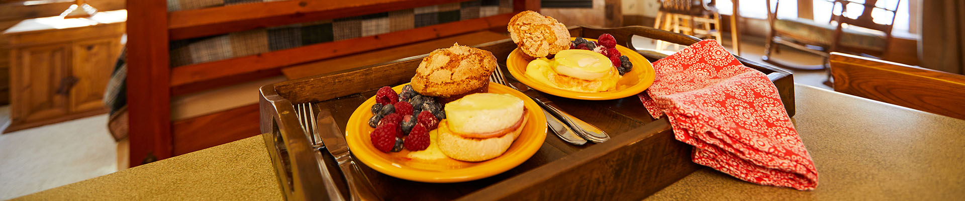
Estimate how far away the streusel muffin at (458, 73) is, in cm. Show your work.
Edges: (415, 69), (495, 69)
Actual span across the line of sight: about 13.3 cm
Apparent span = 495 - 415 = 80 px
Focal length: about 480 px
Depth = focal length * actual span / apparent span = 480 * 13.3 / 80 = 79.8 cm
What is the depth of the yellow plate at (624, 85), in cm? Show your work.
Edges: (512, 75), (654, 69)
Actual span across the line of sight: about 28.8 cm
Apparent span = sqrt((654 - 512)^2 + (75 - 69)^2) = 142 px
Depth = focal length * actual span / apparent span = 480 * 28.8 / 142 = 97.4 cm
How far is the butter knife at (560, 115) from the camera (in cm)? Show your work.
Edges: (505, 84), (607, 140)
Actual span across the line of sight: about 18.7 cm
Apparent span = sqrt((607 - 505)^2 + (140 - 84)^2) = 116 px
Depth = focal length * actual span / apparent span = 480 * 18.7 / 116 = 77.4 cm
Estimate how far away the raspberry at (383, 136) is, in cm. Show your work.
Edges: (386, 123), (386, 153)
Actual span across the line of sight: about 4.0 cm
Apparent span = 153 - 123 = 30 px
Depth = focal length * actual span / apparent span = 480 * 4.0 / 30 = 64.0 cm
